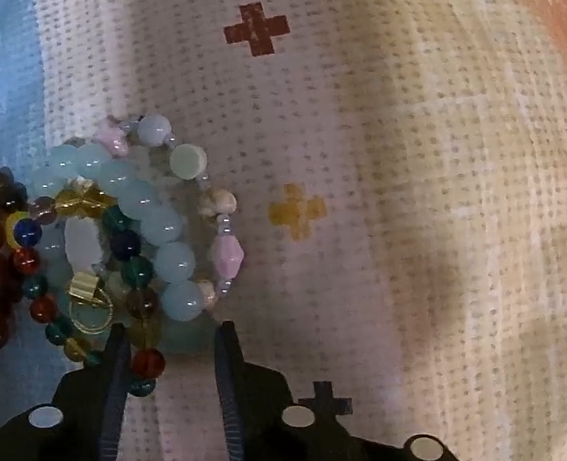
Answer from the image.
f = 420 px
Say the depth of point (7, 237). (in meters) Answer in JSON.

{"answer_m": 0.124}

what's the real distance point (336, 249) to point (7, 237)
(in meters) Answer in JSON.

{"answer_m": 0.110}

Work out how far point (460, 354) is from the camera's viewpoint. (in meters) Answer in JSON.

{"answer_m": 0.114}

camera to point (15, 328) distance pls
(in meters) Answer in JSON.

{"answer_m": 0.128}

What's the range from the camera to point (534, 317)? (in meters) Answer in JSON.

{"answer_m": 0.114}

